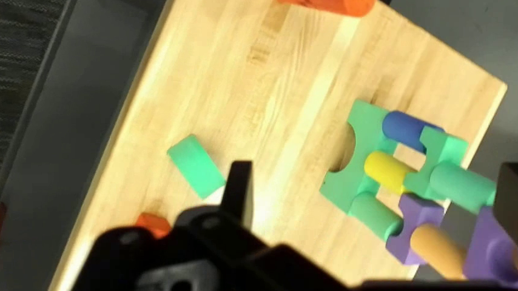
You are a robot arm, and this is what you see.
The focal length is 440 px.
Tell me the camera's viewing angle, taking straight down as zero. 32°.
